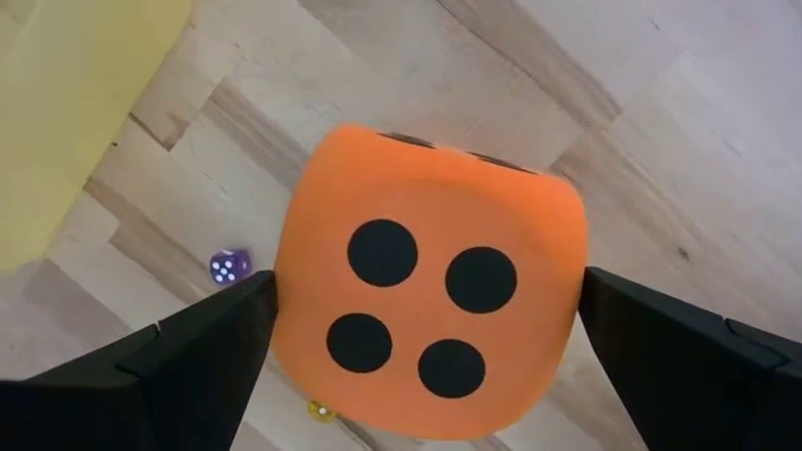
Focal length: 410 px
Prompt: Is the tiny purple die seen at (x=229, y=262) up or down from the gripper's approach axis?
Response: It's down.

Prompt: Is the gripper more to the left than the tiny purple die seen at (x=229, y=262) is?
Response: no

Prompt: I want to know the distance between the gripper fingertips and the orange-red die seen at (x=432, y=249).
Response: It measures 0.016 m.

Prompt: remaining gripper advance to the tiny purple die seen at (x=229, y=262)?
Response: 0.069 m forward.

